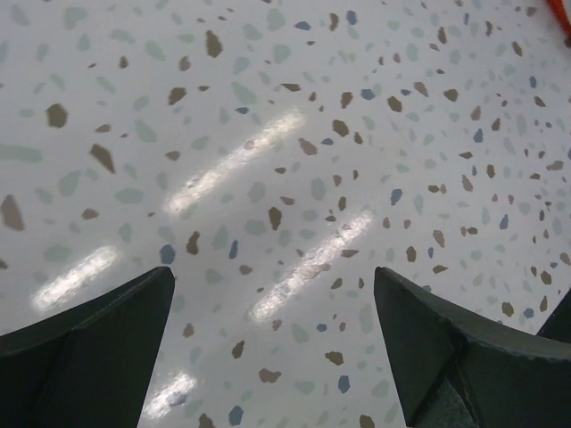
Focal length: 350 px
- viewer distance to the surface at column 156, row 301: 12.9 centimeters.
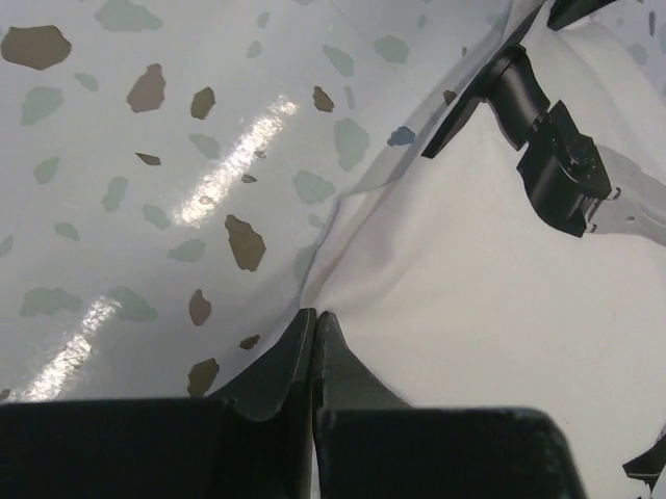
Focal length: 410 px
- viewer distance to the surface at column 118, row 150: 15.4 centimeters.
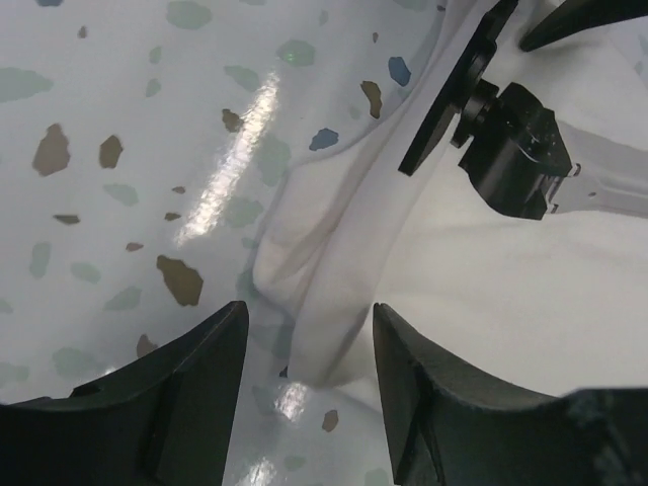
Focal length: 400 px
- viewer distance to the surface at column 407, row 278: 17.7 centimeters.
